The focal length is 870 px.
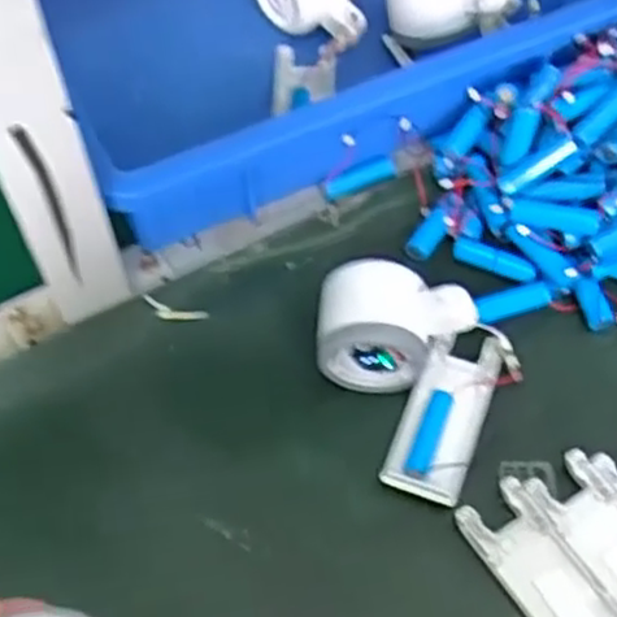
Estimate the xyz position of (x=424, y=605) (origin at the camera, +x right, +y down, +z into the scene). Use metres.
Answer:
(0.057, 0.146, 0.421)

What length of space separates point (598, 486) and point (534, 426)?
4.6 cm

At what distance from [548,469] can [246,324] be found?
0.193 meters

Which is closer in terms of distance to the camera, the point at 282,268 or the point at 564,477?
the point at 564,477

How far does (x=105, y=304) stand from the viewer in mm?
505

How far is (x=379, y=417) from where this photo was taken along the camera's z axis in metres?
0.482

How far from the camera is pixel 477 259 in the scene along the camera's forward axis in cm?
52.9

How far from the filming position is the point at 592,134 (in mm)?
521

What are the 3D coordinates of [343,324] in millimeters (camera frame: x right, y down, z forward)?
(19, 9, 469)

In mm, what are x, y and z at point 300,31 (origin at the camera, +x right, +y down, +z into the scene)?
(-5, -198, 641)

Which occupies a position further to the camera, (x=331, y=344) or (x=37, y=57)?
(x=331, y=344)

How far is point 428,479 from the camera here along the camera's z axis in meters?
0.455

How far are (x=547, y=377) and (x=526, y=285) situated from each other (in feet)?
0.204

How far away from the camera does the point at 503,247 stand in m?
0.535

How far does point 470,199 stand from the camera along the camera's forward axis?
544 mm

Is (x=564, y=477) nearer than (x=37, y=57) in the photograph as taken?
No

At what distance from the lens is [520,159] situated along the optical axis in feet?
1.722

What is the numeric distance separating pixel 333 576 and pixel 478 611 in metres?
0.074

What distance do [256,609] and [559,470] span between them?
177 mm

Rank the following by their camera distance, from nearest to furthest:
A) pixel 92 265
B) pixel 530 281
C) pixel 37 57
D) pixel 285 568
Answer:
pixel 37 57
pixel 285 568
pixel 92 265
pixel 530 281

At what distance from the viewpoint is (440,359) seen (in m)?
0.493

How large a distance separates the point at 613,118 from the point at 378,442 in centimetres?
23.9

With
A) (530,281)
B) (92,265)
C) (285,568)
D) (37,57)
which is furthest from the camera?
(530,281)
